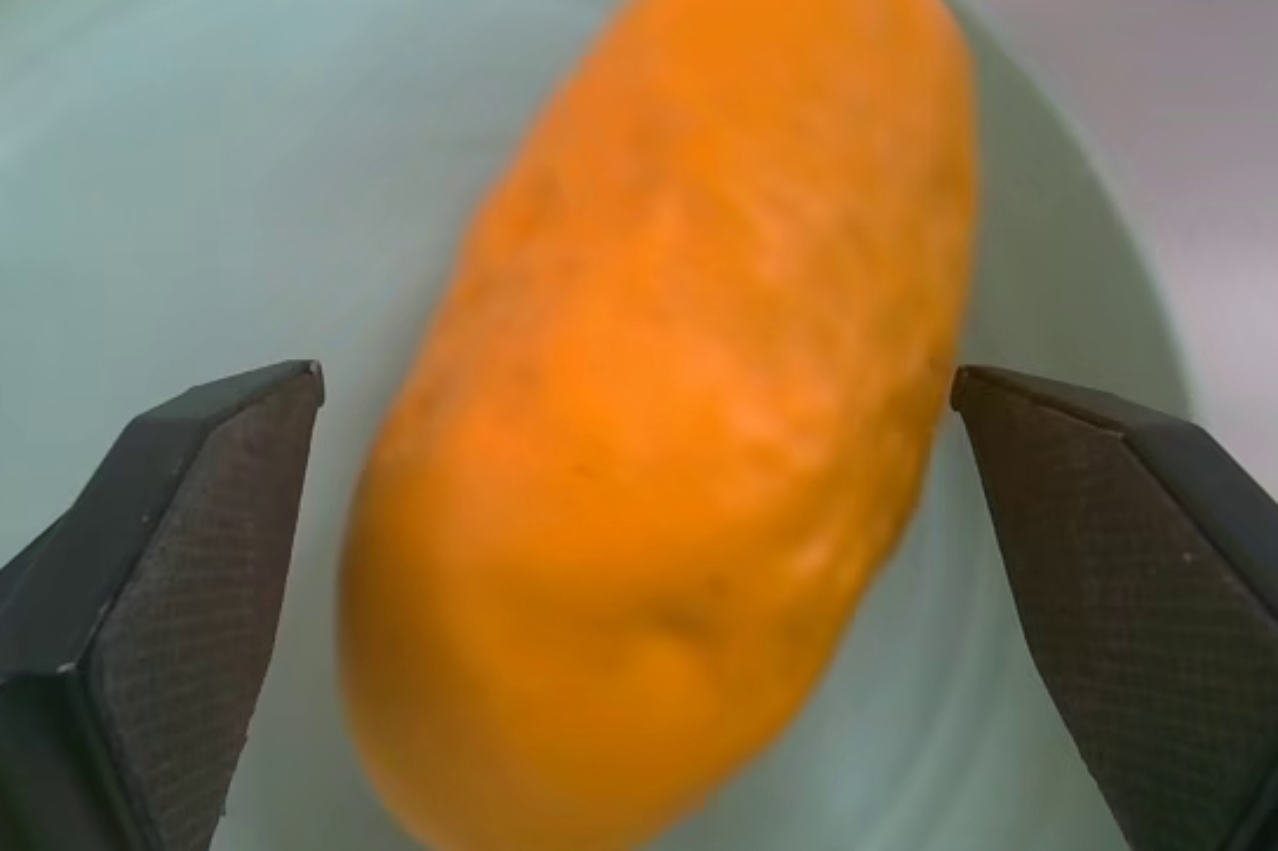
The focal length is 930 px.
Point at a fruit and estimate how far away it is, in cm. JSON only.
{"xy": [640, 483], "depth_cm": 7.2}
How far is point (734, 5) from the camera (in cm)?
8.8
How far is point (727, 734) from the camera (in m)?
0.077
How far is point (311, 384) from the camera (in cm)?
10.1
